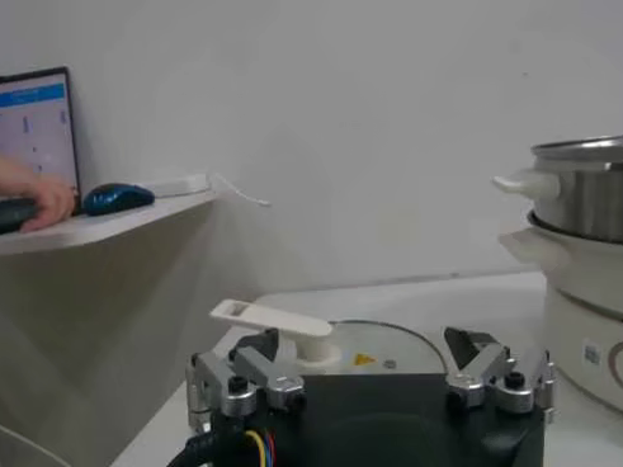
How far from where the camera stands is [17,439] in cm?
98.5

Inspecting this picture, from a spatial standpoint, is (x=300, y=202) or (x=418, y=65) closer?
(x=418, y=65)

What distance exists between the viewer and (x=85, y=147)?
807 millimetres

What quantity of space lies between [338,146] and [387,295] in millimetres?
266

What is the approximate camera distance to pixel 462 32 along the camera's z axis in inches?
25.16

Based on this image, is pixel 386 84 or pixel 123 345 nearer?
pixel 386 84

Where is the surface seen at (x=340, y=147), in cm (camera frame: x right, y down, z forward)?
(5.1, -14.7, 71.5)

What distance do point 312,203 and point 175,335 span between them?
39.7 cm

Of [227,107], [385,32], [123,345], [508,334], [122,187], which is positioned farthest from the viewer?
[123,345]

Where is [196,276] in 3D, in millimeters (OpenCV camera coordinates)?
(-221, 82, 824)

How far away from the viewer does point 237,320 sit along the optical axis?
45.9 cm

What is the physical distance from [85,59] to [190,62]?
0.199 m

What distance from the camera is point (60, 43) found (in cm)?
77.5

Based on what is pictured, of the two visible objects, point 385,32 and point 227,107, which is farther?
point 227,107

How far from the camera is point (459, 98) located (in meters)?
0.660

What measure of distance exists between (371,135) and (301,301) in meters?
0.308

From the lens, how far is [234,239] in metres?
0.791

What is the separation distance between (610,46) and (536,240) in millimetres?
460

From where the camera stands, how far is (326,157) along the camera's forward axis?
72.4cm

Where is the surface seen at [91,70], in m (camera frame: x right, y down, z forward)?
(-0.391, -0.291, 0.773)

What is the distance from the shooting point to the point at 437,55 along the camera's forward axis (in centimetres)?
65.4

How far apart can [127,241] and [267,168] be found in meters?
0.317

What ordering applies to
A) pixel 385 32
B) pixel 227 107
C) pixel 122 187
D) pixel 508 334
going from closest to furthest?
pixel 508 334 → pixel 122 187 → pixel 385 32 → pixel 227 107
